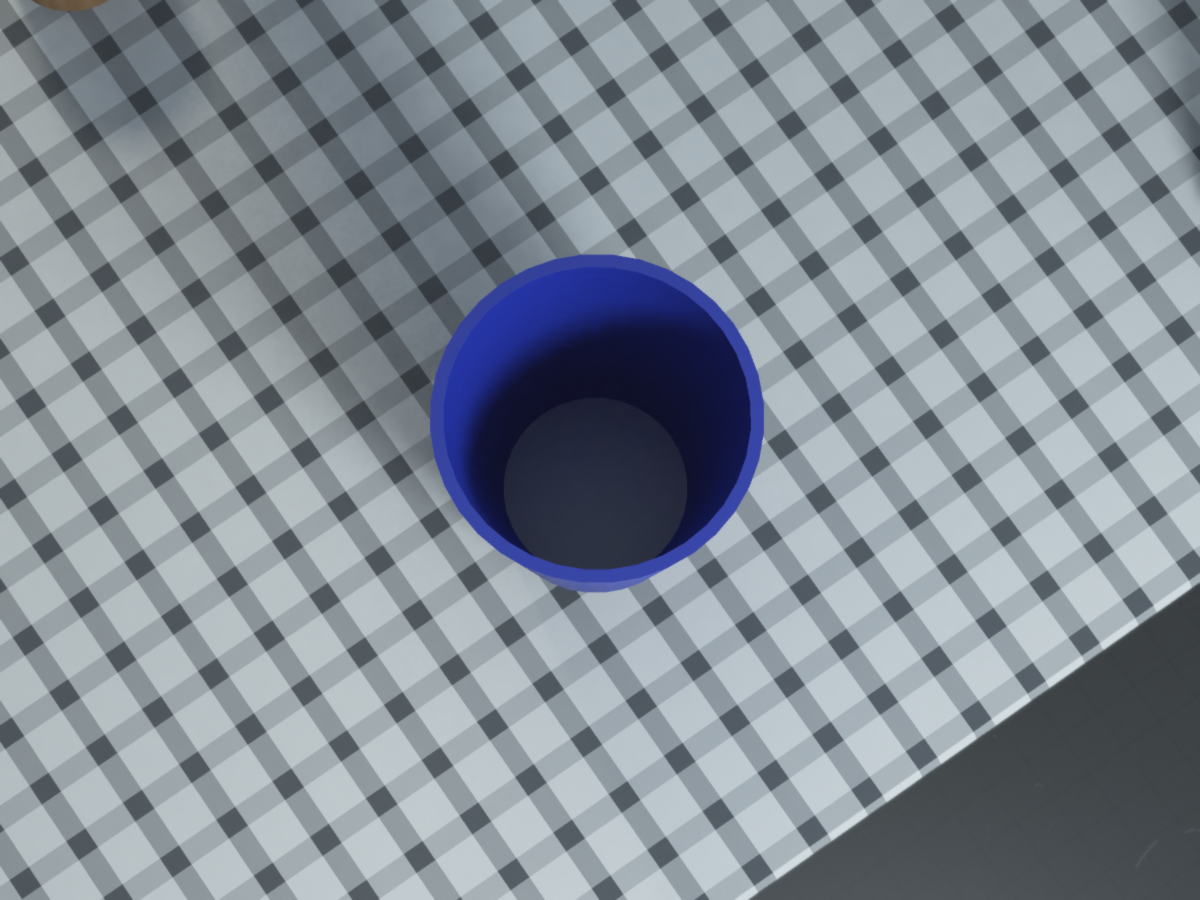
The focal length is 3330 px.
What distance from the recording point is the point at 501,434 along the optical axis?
827mm

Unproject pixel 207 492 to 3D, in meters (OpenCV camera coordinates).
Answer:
(-0.100, 0.011, 0.849)

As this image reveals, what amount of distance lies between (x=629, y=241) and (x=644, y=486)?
2.56 inches

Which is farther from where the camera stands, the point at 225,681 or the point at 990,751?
the point at 990,751

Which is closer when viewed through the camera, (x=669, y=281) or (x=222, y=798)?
(x=669, y=281)

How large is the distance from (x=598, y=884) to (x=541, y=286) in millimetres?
164

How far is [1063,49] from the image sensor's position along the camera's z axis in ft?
2.854

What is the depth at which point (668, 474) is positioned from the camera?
2.775ft

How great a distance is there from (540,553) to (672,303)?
4.11 inches

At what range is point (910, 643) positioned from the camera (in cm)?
84.3

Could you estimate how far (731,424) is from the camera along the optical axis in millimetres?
774

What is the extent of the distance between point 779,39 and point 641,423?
0.109 metres

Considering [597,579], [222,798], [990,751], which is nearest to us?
[597,579]

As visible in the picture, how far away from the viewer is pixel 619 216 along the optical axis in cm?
86.1

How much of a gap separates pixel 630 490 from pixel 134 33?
177 millimetres

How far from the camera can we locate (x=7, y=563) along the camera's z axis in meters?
0.845

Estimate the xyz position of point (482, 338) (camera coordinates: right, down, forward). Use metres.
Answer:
(-0.027, -0.025, 0.762)

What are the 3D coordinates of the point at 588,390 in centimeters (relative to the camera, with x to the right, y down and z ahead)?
(-0.3, -1.5, 84.3)

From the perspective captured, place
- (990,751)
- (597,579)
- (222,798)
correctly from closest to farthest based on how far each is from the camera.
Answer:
(597,579) → (222,798) → (990,751)

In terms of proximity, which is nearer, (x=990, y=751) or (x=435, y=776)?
(x=435, y=776)

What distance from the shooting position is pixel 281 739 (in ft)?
2.749

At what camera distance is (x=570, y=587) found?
815 mm

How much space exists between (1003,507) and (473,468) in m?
0.146
